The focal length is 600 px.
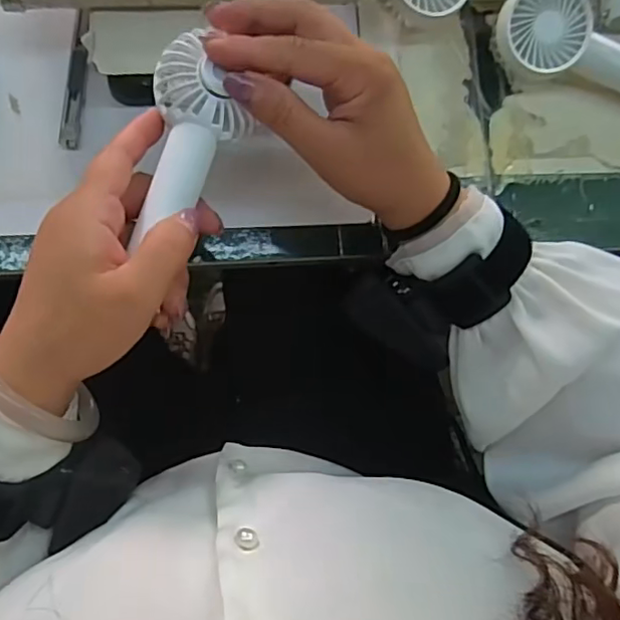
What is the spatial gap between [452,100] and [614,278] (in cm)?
16.2

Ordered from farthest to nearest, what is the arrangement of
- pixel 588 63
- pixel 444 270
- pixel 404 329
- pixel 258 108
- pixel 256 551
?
pixel 588 63, pixel 404 329, pixel 444 270, pixel 258 108, pixel 256 551

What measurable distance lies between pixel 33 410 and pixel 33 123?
0.197m

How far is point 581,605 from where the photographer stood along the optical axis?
0.213 metres

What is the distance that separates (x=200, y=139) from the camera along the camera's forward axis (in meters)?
0.294

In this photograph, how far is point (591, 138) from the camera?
0.423 metres

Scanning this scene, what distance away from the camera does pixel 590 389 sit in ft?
1.099

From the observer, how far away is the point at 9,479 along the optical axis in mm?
268

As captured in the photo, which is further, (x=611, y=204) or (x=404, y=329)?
(x=611, y=204)

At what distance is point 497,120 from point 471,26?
69mm

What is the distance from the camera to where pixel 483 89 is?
16.37 inches

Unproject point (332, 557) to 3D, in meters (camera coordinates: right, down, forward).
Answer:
(0.008, 0.101, 0.247)

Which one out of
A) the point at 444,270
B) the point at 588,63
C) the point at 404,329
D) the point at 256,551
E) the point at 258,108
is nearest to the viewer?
the point at 256,551

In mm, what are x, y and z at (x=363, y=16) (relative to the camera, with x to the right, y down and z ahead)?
(34, -199, 407)

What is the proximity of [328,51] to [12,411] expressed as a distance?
0.219 meters

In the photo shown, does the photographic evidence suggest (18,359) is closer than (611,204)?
Yes

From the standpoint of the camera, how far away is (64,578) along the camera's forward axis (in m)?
0.226

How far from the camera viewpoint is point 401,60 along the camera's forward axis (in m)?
0.407

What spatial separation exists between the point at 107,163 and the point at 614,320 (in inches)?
10.39

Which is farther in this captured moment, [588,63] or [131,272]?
[588,63]

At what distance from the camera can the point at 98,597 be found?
0.728ft

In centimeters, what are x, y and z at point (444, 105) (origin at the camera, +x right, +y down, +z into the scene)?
(8.8, -13.8, 41.0)

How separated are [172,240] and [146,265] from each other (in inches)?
0.67
